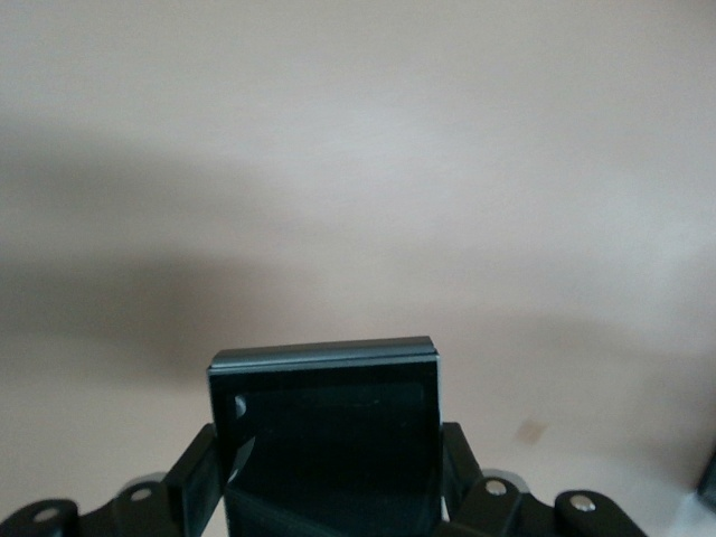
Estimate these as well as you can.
<question>How far back from the small black flip phone located at [327, 442] is point [473, 262] along the optical axis?</question>
<answer>0.207 m</answer>
<question>How far off is point [563, 470] from whoever took this picture?</question>
<answer>0.444 m</answer>
<question>What's the distance from my viewpoint to point [578, 34]?</question>
<answer>0.318 m</answer>
<question>Is the gap between the camera and point [676, 405] smaller than 0.2 m?</question>
<answer>No</answer>
<question>Can you tell if point [177, 276] is closer to the camera than point [488, 496]?</question>
<answer>No</answer>
<question>Estimate the camera's range to point [124, 96].</question>
<answer>0.248 m</answer>
